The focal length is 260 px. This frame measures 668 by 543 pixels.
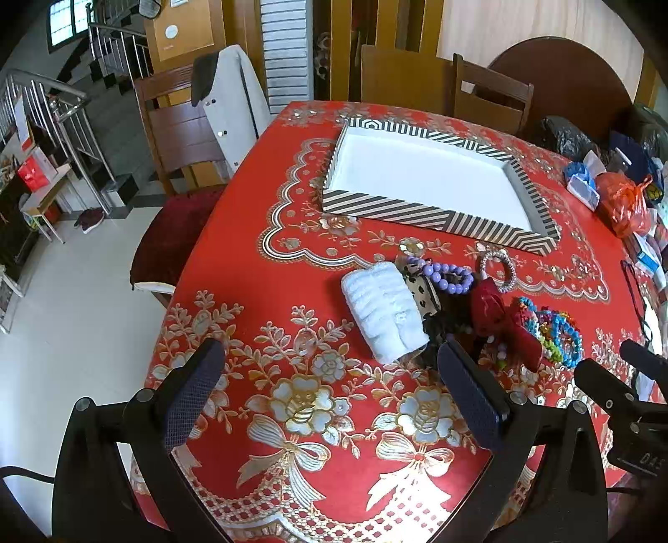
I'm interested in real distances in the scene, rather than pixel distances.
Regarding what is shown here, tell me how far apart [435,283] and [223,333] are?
193mm

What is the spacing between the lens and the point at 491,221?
0.252 m

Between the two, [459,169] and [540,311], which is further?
[459,169]

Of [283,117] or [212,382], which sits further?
[283,117]

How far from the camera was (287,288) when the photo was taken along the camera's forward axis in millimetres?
244

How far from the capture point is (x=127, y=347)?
0.918 m

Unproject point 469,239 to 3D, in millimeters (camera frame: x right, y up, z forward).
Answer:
(172, 42, 284)

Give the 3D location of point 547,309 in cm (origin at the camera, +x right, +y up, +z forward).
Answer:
(25.9, -4.3, 22.4)

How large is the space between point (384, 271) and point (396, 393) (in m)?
0.101

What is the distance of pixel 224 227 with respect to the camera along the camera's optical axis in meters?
0.290

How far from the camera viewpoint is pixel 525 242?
0.262m

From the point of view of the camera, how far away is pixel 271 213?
11.88 inches

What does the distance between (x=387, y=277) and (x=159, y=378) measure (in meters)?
0.225

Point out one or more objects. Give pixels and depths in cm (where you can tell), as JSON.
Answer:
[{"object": "white scrunchie", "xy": [386, 311], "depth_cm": 18.5}, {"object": "red bow", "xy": [501, 318], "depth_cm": 18.8}, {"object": "purple bead bracelet", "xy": [443, 276]}, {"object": "white floor", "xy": [77, 320]}, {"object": "silver bracelet", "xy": [499, 267]}]

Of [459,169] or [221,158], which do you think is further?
[221,158]

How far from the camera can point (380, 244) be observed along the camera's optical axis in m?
0.276

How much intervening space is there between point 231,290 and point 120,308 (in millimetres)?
1310

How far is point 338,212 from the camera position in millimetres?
296
